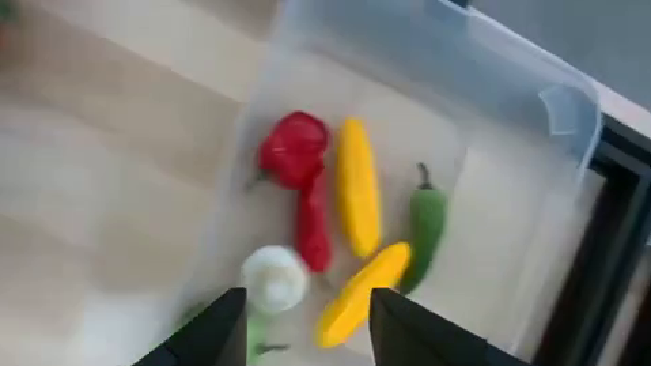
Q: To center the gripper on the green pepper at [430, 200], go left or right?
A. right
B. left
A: A. right
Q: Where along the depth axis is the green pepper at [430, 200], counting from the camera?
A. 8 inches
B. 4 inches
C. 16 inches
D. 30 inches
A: A. 8 inches
